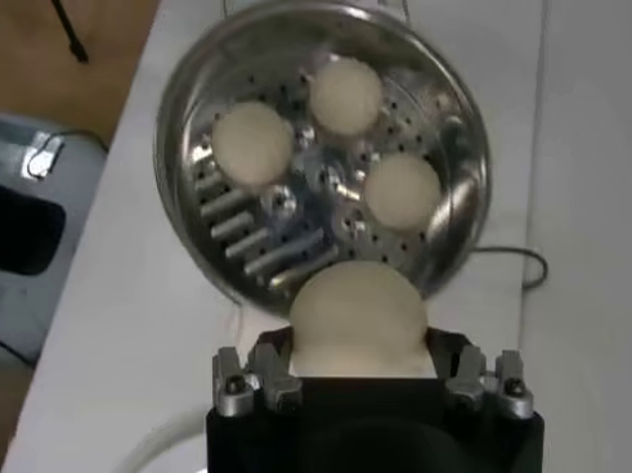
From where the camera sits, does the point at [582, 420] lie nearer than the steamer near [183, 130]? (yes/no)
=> No.
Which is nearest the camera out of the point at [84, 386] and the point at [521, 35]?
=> The point at [84, 386], by the look of it.
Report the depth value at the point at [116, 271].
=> Looks like 52.1 centimetres.
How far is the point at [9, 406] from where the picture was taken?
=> The point at [9, 406] sits about 114.8 centimetres away.
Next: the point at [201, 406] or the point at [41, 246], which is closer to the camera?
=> I'd say the point at [201, 406].
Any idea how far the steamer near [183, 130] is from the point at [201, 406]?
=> I get 31.4 centimetres.
